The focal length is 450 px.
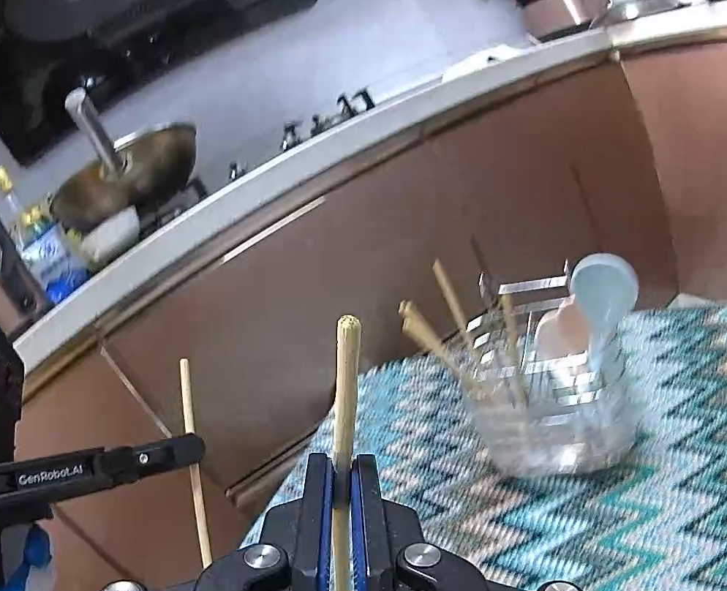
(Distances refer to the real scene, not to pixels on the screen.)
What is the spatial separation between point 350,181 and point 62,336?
468 millimetres

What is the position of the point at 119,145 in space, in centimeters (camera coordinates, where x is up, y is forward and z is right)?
(25.7, 63.1, -39.0)

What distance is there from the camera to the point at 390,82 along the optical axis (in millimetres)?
1234

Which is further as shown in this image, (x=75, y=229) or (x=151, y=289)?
(x=75, y=229)

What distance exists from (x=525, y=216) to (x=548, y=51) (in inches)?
13.71

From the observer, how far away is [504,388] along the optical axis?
0.33 metres

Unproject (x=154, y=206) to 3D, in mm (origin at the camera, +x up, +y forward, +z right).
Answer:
(178, 781, -391)

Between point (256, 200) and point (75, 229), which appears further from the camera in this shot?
point (75, 229)

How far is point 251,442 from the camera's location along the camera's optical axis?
657 millimetres

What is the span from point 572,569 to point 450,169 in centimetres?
60.0

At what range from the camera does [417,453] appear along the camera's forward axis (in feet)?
1.56

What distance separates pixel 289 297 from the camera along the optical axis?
0.64 meters

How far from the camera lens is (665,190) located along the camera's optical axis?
92.0 cm

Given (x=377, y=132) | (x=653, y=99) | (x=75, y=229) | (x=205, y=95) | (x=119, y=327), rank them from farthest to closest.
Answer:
(x=205, y=95) > (x=653, y=99) > (x=75, y=229) > (x=377, y=132) > (x=119, y=327)

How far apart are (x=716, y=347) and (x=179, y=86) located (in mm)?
1234

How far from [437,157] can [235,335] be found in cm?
41.5

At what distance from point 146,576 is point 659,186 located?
140.0 centimetres

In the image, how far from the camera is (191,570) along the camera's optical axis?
0.65 meters

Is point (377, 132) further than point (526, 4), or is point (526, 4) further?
point (526, 4)

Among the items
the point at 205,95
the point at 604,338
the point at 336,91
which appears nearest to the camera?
the point at 604,338

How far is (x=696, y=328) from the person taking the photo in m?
0.41

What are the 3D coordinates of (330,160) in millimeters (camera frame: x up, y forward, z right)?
(194, 627, -45)

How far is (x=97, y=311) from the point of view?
0.54 meters
